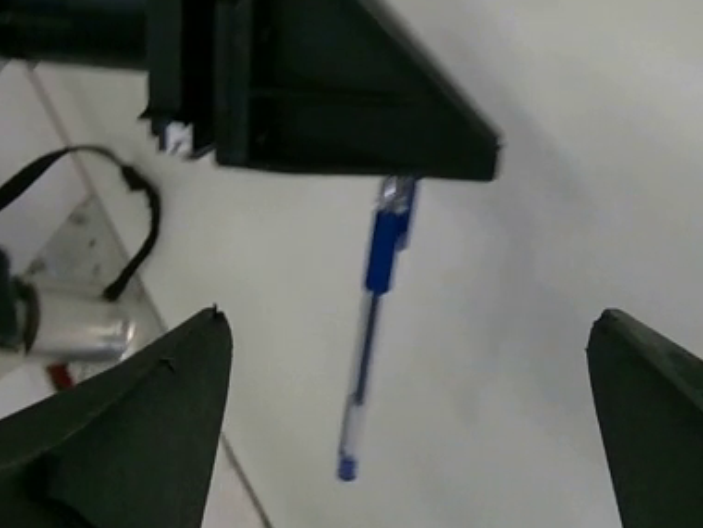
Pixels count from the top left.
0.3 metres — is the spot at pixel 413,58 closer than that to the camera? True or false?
true
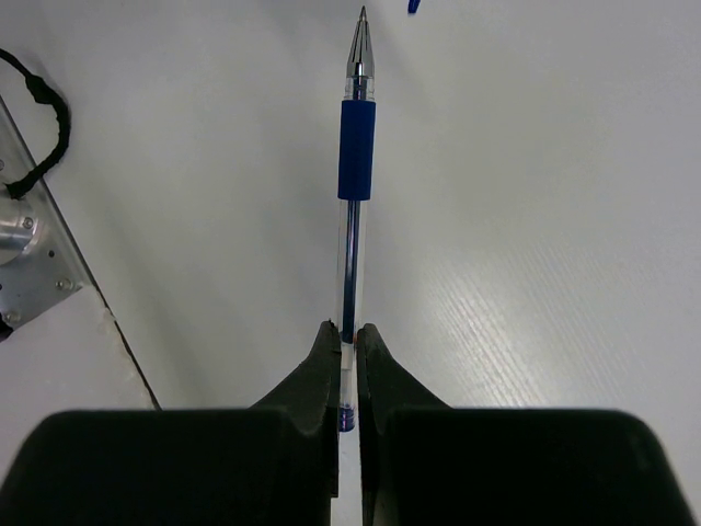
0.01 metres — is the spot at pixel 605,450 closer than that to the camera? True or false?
false
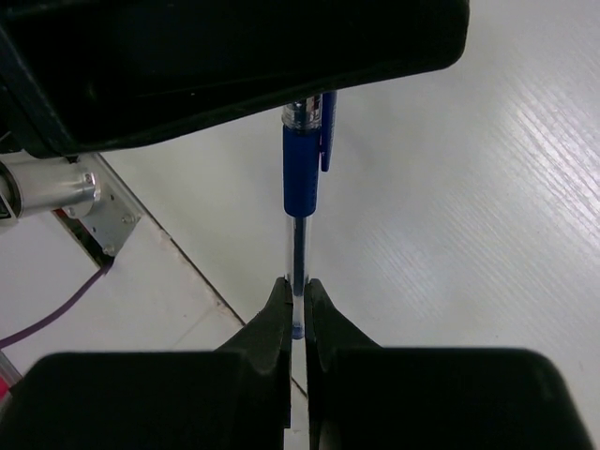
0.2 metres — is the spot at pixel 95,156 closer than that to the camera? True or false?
false
